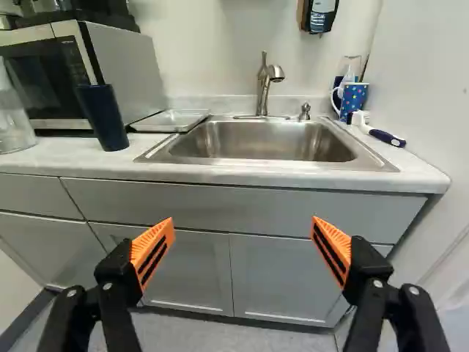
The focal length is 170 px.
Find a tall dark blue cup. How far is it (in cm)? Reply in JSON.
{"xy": [103, 119], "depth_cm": 42.2}
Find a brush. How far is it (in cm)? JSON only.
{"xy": [386, 137], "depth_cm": 47.8}
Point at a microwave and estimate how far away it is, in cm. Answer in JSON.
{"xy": [110, 67], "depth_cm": 49.7}
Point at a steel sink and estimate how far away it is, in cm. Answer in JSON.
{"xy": [260, 140], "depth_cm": 74.7}
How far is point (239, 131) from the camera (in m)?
0.746
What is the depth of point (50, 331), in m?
0.077
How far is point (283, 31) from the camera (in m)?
0.676
